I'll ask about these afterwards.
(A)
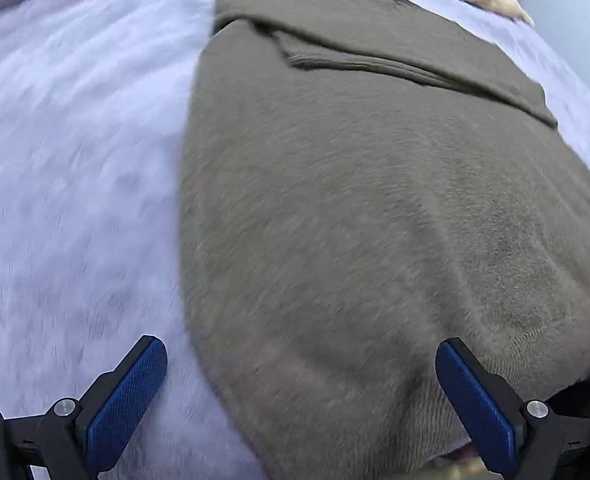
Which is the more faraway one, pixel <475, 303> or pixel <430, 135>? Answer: pixel <430, 135>
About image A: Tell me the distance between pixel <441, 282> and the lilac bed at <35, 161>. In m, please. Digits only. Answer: 0.222
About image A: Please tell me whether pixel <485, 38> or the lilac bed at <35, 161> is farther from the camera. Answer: pixel <485, 38>
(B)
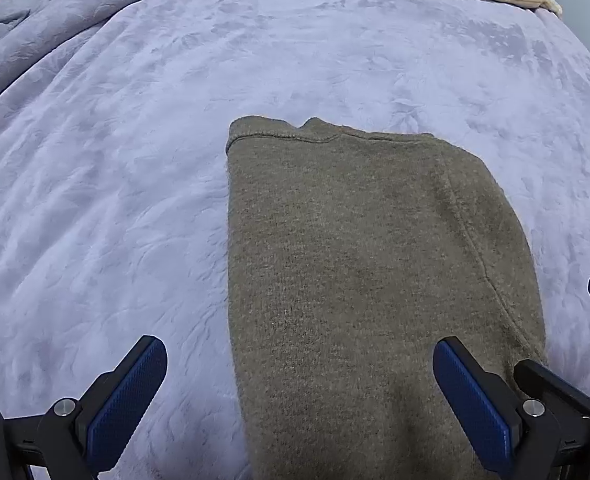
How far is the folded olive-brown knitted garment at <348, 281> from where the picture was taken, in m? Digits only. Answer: 0.172
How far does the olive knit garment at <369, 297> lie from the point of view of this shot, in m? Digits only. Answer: 0.168
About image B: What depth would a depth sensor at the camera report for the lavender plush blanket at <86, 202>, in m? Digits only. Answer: 0.236
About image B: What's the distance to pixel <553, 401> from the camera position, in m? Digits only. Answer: 0.089
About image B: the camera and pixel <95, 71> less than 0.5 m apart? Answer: Yep
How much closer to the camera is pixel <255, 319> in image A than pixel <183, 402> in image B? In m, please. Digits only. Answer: 0.051
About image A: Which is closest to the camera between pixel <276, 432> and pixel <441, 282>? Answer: pixel <276, 432>
